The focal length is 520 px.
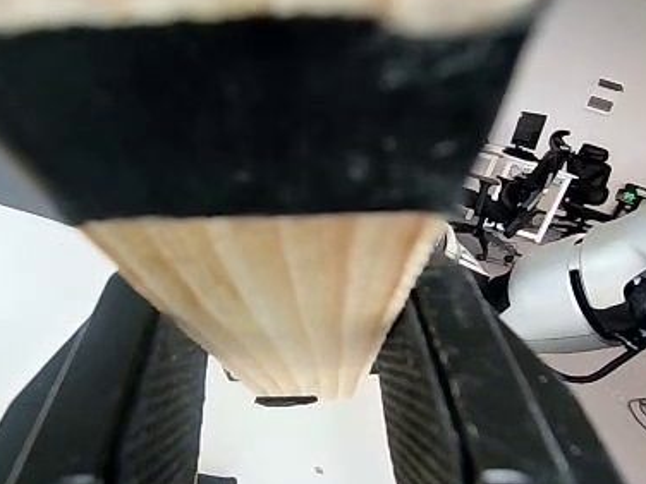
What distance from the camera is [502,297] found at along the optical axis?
395 millimetres

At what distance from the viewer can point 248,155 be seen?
0.04 meters

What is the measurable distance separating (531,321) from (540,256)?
0.154 feet

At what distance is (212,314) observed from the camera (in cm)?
6.2

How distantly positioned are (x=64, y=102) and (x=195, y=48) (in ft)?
0.03

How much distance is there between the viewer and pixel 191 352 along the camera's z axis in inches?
2.87

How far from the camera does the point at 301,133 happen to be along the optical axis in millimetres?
41

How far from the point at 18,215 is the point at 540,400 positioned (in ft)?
2.34

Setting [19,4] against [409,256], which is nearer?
[19,4]

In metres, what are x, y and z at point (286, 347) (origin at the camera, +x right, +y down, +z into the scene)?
(-0.005, 0.014, 0.072)

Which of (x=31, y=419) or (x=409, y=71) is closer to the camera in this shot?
(x=409, y=71)

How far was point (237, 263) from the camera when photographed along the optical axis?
5.4 cm

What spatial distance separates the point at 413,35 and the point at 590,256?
357 millimetres

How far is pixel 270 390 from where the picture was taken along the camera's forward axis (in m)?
0.09

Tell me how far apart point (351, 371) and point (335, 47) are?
62mm

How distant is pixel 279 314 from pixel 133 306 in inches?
0.75

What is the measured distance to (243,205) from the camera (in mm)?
46

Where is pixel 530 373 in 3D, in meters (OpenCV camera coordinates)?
(0.023, 0.015, 0.063)

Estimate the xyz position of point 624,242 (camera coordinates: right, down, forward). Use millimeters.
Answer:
(181, 0, 337)

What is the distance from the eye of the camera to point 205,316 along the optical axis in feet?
0.20

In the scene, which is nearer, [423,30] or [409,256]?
[423,30]
